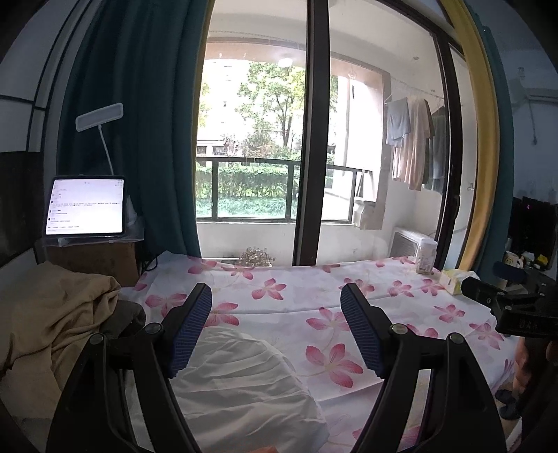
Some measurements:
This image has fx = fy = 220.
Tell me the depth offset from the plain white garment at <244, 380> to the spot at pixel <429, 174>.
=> Taking the plain white garment at <244, 380> as the reference, the spot at pixel <429, 174> is farther away by 1294 mm.
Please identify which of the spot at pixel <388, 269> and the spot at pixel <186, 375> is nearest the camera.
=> Between the spot at pixel <186, 375> and the spot at pixel <388, 269>, the nearer to the camera turns out to be the spot at pixel <186, 375>.
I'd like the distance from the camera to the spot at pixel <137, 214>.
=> The distance between the camera and the spot at pixel <137, 214> comes out to 543 mm.
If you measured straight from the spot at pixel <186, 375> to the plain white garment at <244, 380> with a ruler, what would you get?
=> The distance from the spot at pixel <186, 375> to the plain white garment at <244, 380> is 71 mm.
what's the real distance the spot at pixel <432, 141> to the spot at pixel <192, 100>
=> The spot at pixel <432, 141> and the spot at pixel <192, 100> are 1890 mm apart.
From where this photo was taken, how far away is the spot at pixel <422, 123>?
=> The photo places the spot at pixel <422, 123> at a depth of 1196 mm.
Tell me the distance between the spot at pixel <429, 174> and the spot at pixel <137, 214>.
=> The distance from the spot at pixel <429, 174> to the spot at pixel <137, 214> is 2041 mm.
